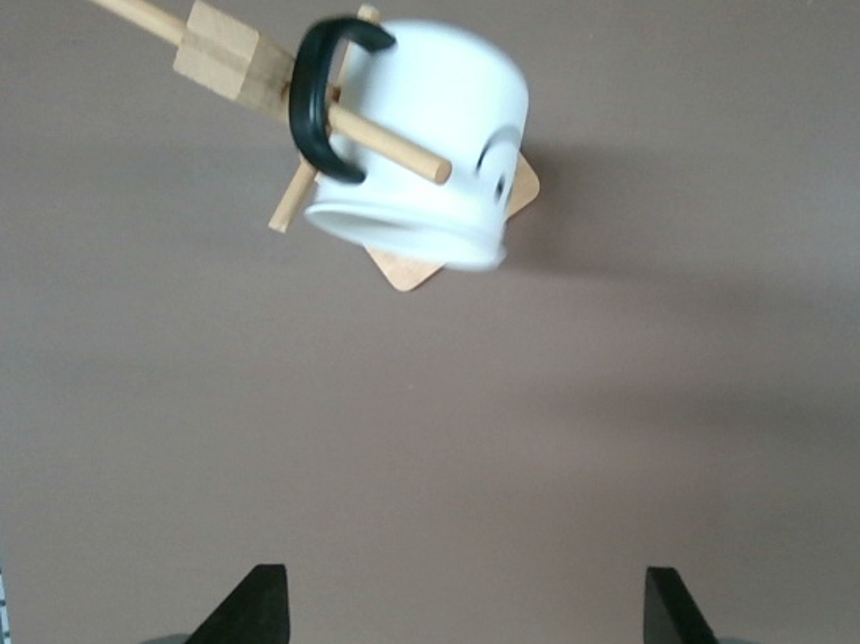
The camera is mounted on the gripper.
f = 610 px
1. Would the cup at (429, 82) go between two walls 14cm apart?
yes
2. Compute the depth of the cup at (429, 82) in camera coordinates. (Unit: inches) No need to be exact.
10in
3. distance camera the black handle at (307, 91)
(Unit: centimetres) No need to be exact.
23cm
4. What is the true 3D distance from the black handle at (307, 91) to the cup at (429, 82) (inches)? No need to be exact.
2in
